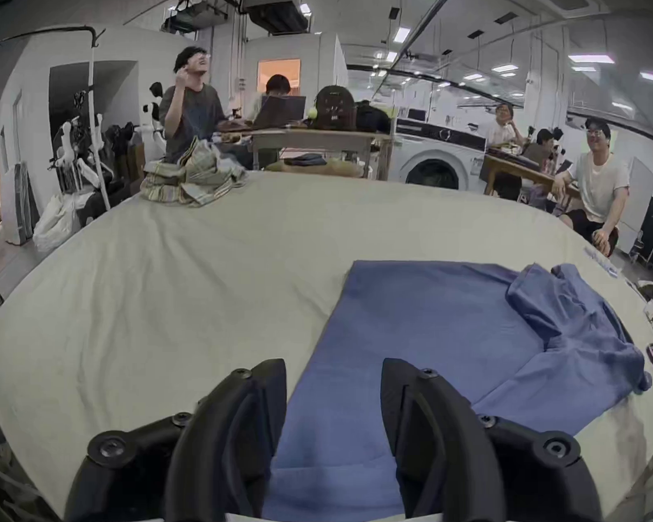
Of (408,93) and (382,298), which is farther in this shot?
(408,93)

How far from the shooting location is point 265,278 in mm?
346

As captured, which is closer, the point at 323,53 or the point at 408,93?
the point at 323,53

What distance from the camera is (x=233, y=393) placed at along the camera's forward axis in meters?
0.07

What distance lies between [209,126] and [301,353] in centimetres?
162.2

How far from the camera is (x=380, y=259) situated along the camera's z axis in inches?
15.80

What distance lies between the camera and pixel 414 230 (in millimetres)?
512

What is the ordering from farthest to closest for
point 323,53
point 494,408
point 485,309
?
point 323,53
point 485,309
point 494,408

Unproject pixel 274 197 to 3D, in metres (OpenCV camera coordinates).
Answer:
(-0.150, -0.181, 0.647)

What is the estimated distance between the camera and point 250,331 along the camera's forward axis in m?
0.26

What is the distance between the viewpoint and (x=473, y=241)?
1.601 feet

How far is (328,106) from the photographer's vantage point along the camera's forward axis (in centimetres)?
106.7

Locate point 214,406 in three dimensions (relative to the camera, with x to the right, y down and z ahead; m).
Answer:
(-0.036, 0.047, 0.061)

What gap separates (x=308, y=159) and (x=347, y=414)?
1.85 meters

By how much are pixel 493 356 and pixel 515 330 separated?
77mm

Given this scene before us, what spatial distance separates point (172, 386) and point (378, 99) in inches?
304.85

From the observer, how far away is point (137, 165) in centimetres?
308.0

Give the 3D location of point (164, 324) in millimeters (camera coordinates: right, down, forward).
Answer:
(-213, 85, 255)

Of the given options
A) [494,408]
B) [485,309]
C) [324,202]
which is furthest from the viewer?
[324,202]

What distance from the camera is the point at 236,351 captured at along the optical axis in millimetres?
239

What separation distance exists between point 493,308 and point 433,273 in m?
0.12

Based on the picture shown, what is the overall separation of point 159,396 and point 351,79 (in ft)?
25.55

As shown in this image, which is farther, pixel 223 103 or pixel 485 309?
pixel 223 103
